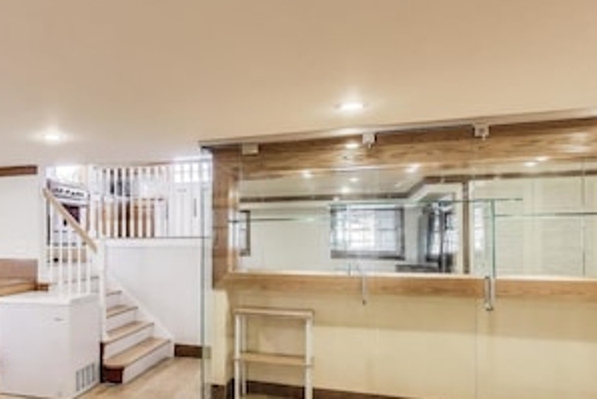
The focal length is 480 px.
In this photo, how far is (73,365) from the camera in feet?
12.1

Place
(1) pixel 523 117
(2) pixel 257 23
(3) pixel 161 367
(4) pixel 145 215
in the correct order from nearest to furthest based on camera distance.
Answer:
1. (2) pixel 257 23
2. (1) pixel 523 117
3. (3) pixel 161 367
4. (4) pixel 145 215

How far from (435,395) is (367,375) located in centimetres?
49

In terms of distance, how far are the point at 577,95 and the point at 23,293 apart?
172 inches

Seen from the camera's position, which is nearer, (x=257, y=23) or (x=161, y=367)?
(x=257, y=23)

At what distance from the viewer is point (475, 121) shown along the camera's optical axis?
364 cm

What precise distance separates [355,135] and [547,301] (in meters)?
1.77

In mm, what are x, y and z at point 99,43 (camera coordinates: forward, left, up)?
(1828, 792, 617)

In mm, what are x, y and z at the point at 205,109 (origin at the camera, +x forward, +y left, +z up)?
(2910, 585, 534)

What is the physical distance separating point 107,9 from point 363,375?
3.39 meters

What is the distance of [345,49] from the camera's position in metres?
2.15

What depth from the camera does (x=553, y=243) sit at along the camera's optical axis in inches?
156

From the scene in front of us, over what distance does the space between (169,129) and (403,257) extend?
206cm

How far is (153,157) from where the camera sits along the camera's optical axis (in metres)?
4.45

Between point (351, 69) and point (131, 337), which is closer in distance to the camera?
point (351, 69)

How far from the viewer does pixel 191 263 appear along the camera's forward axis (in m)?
5.41

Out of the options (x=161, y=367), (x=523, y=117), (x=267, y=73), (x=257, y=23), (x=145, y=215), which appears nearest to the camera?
(x=257, y=23)

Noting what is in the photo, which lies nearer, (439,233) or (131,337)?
(439,233)

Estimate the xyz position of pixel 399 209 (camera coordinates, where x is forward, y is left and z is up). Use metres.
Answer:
(4.13, -0.71, -0.10)

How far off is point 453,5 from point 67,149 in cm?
316

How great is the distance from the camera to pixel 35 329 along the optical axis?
146 inches

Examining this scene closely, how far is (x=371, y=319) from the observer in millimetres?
4064

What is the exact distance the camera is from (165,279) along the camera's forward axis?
17.8 feet
